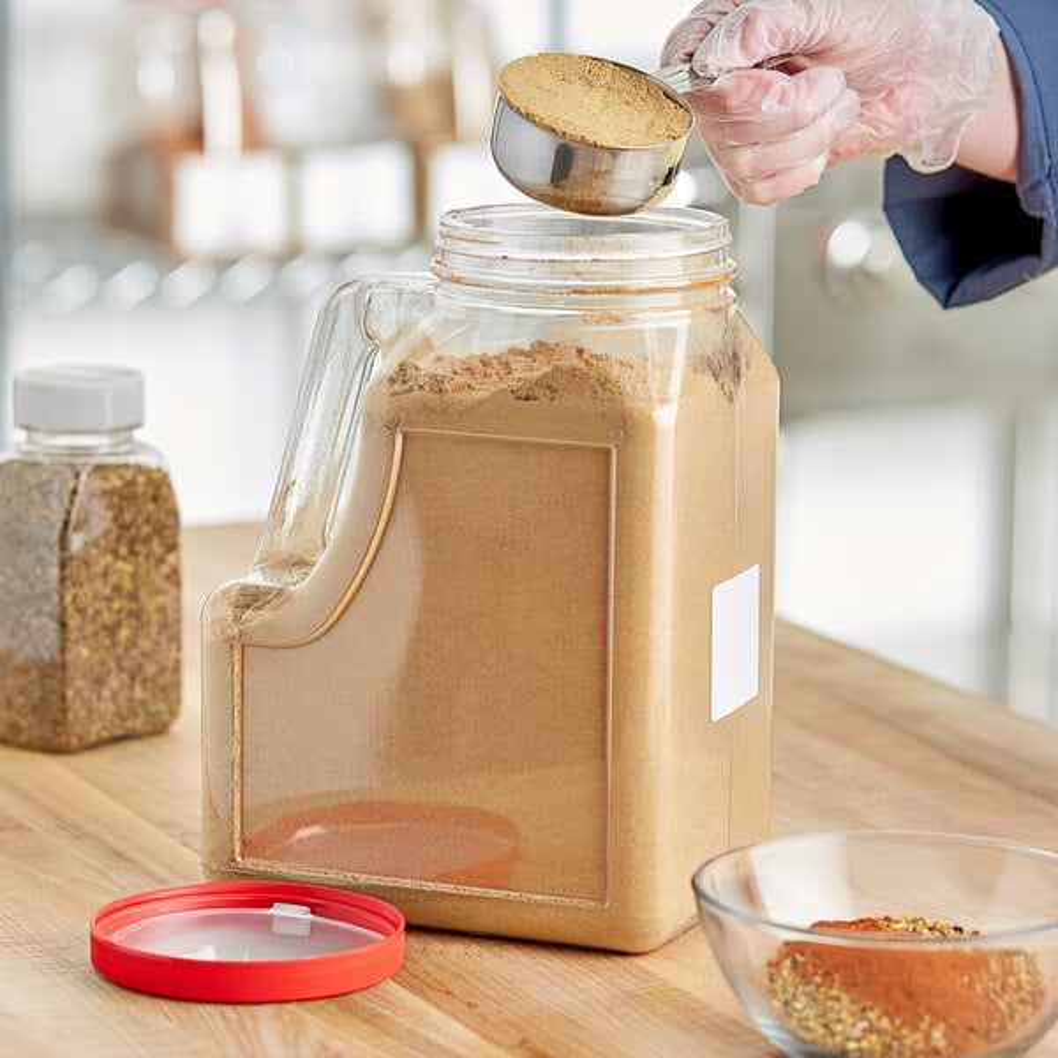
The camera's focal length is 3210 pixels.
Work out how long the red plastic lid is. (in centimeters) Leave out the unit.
10.9
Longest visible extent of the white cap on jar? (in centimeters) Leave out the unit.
5.3
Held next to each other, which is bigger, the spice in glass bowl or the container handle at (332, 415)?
container handle
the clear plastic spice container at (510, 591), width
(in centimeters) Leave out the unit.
18.5
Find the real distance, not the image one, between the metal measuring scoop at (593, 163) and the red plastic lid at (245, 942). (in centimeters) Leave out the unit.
30.4
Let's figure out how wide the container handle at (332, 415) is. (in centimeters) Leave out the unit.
2.4
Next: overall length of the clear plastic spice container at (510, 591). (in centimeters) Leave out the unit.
26.0
